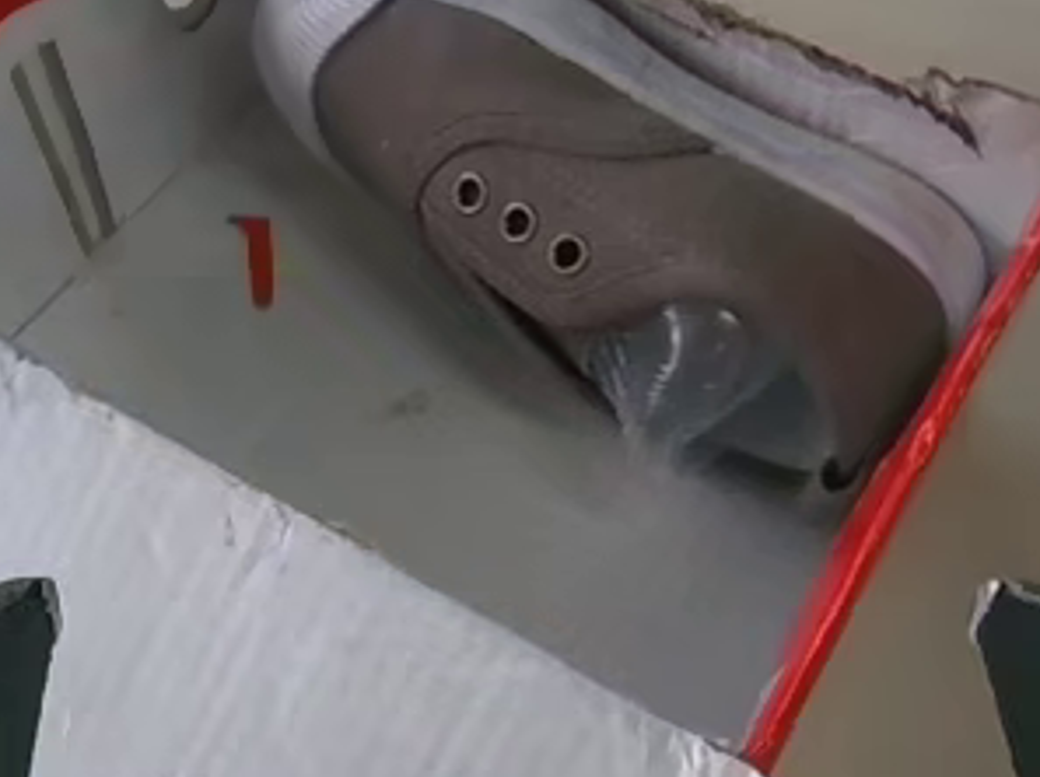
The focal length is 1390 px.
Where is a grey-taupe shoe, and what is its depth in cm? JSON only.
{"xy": [761, 292], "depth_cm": 24.6}
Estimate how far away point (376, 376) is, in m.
0.311
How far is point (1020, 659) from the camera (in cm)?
10.1
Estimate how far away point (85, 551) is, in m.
0.204
